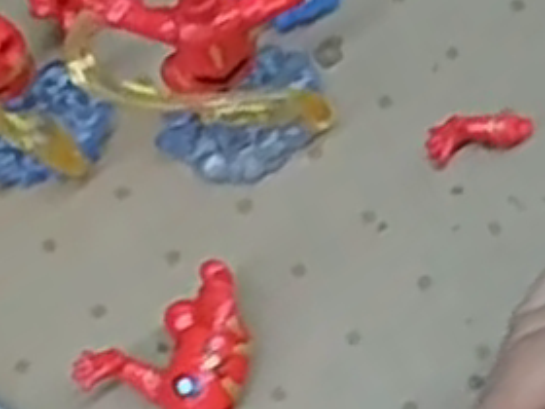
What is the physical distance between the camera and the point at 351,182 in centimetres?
31.4

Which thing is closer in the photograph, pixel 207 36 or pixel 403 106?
pixel 207 36

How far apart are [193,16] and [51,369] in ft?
0.27

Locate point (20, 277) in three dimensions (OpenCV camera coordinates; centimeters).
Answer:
(-5.6, 1.6, 31.6)

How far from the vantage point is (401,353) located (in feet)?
0.98

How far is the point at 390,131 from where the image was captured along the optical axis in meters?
0.32

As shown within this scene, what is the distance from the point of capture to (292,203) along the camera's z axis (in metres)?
0.31

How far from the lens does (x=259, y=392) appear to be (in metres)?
0.30

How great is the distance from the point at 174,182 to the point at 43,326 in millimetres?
43

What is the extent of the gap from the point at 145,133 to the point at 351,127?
4.7 cm

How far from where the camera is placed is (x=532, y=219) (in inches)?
12.09

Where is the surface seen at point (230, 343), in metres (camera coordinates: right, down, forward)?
(-0.009, 0.029, 0.289)

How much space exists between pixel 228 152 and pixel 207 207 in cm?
1.3

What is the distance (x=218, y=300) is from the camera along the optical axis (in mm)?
292

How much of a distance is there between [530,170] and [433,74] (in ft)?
0.11

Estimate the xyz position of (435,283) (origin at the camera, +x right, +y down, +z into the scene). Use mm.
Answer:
(36, 17, 304)

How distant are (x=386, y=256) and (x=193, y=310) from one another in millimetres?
45

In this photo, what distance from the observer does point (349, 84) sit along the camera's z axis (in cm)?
32.4

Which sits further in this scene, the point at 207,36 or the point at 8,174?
the point at 8,174

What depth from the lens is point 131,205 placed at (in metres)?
0.32
